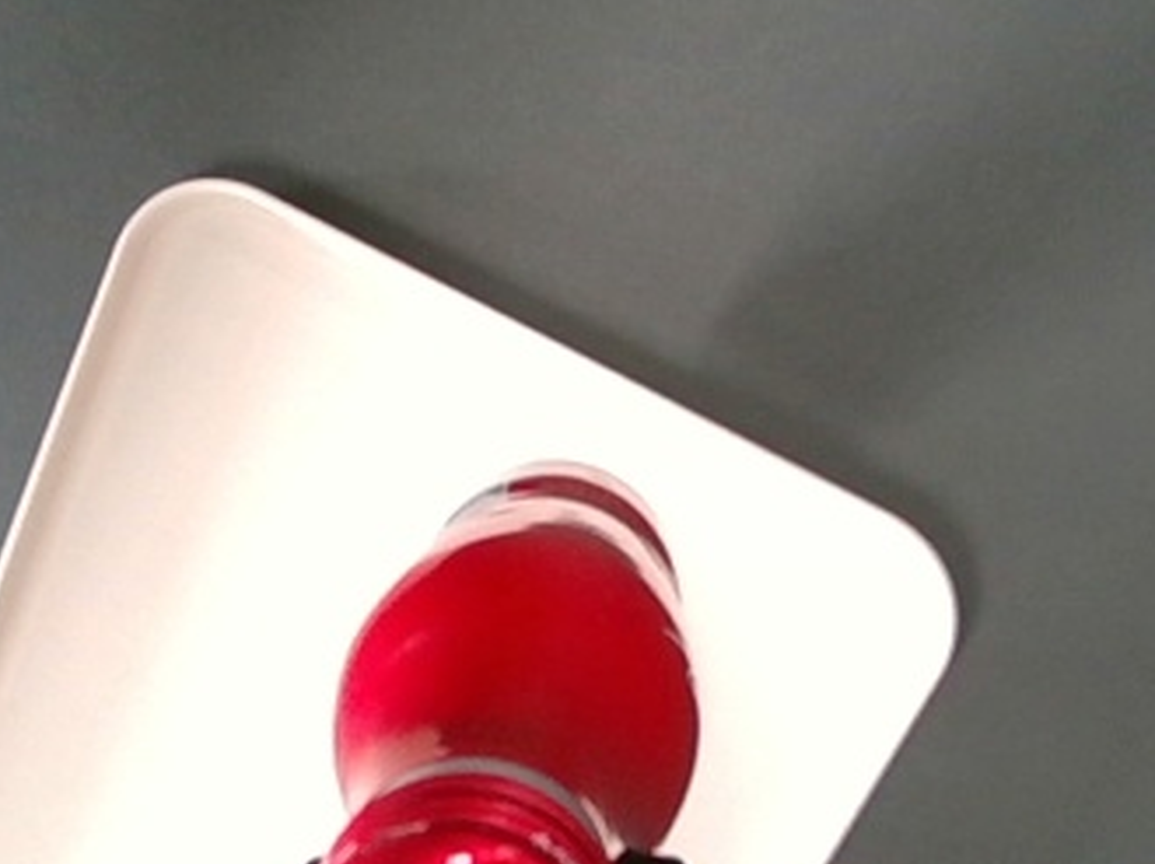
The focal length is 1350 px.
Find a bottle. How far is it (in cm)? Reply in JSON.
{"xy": [519, 722], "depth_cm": 16.1}
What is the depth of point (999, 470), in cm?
37.3
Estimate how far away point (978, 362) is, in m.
0.369
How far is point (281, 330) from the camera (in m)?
0.401
